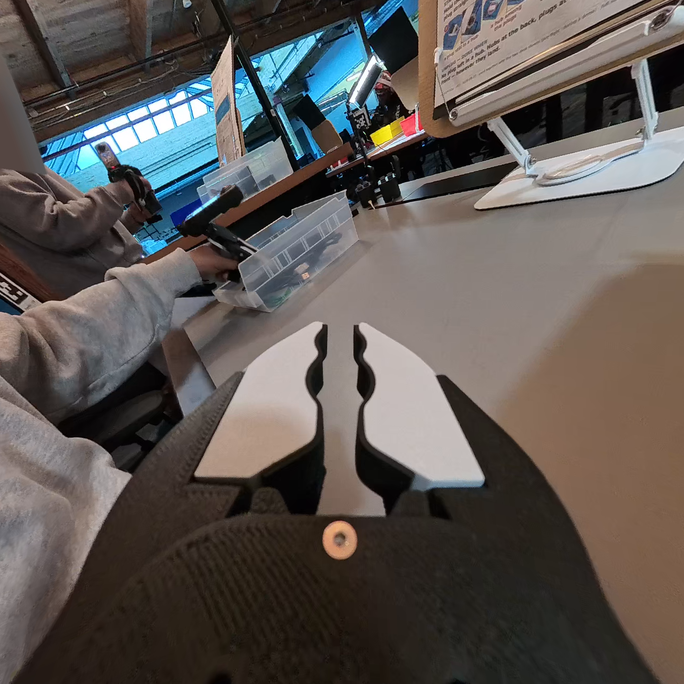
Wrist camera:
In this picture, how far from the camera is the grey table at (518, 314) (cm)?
25.3 cm
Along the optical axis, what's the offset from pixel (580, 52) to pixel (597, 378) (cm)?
-9.2 cm
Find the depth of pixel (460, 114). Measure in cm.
37.7 cm
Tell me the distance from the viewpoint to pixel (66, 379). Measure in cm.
38.9 cm
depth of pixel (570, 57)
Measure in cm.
27.8 cm
